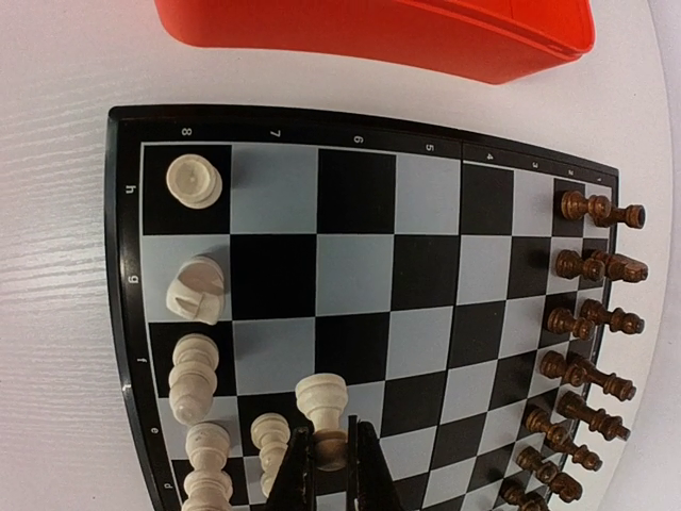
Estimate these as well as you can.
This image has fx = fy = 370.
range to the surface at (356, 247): 140 mm.
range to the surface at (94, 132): 118 mm.
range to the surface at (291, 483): 64 mm.
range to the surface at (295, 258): 134 mm.
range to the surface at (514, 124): 173 mm.
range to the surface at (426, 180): 145 mm.
